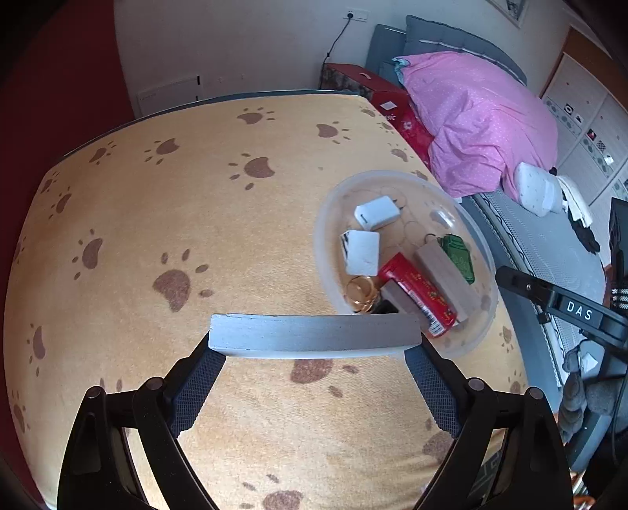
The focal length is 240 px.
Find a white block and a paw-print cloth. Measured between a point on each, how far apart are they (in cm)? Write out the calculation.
White block: at (380, 211), depth ≈ 25.7 cm
Paw-print cloth: at (184, 216), depth ≈ 24.3 cm
Offset across the image ≈ 22.1 cm
Depth offset = 25.7 - 24.3 = 1.4 cm
Total distance = √(offset across the image² + depth offset²) = √(22.1² + 1.4²) = 22.1 cm
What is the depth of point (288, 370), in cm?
19.3
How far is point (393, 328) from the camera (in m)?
0.099
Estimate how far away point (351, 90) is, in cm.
103.8
